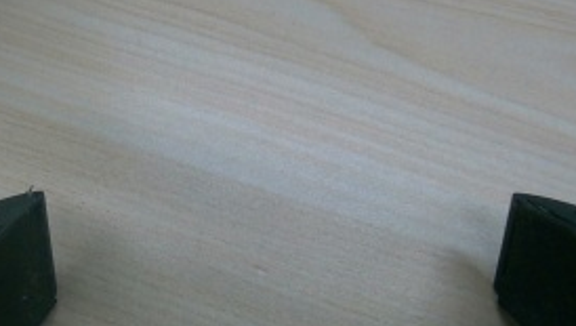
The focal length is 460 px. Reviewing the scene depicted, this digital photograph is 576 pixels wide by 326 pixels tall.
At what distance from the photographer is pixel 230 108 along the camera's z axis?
0.393 feet

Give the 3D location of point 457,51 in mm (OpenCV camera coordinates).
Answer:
(47, -31, 137)

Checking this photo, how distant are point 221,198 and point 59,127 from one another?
4.7 centimetres

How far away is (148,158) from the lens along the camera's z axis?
0.11 metres

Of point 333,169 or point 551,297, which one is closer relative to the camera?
point 551,297

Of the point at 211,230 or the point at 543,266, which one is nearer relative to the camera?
the point at 543,266

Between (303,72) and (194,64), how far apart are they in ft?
0.10

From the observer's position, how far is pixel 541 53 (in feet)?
0.46

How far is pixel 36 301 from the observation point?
7.2 centimetres

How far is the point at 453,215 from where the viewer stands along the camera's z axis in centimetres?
11.2

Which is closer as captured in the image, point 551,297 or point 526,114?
point 551,297

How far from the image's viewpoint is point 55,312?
0.09 m

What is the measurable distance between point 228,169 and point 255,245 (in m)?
0.02

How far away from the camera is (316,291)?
99 millimetres

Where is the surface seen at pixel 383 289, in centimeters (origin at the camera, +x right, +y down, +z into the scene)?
(2.0, 2.7, 10.1)

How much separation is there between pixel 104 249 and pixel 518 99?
11.3 cm

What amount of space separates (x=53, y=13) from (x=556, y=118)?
0.14 metres

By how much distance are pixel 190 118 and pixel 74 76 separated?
0.116ft

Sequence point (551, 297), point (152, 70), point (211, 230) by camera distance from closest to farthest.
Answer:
point (551, 297) < point (211, 230) < point (152, 70)

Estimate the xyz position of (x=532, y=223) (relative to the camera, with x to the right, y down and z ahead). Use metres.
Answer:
(0.040, 0.010, 0.081)

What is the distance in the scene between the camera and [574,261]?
7.4cm

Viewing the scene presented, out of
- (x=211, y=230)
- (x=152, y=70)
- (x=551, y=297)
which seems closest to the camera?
(x=551, y=297)

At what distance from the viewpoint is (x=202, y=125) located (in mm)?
116
